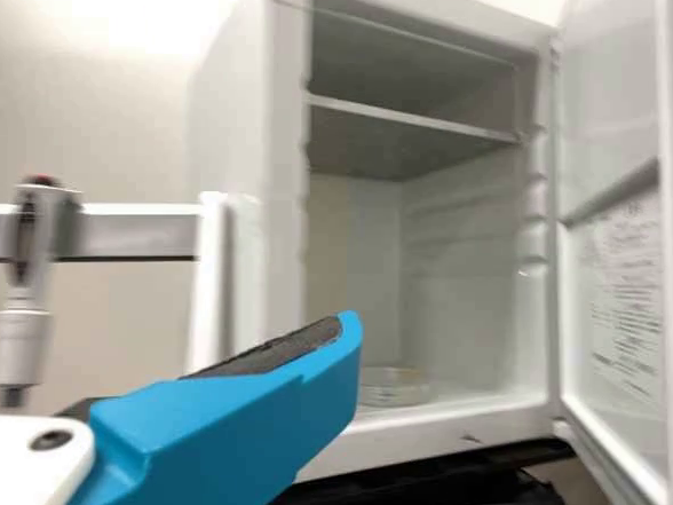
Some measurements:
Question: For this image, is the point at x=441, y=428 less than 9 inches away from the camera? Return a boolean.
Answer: false

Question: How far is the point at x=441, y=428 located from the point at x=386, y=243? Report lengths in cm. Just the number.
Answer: 35.1

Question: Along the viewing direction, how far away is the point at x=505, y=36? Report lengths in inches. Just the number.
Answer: 20.0

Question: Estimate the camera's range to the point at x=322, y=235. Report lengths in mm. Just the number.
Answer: 719

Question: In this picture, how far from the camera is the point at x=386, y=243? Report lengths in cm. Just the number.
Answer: 75.2

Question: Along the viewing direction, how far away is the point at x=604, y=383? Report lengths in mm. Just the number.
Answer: 416

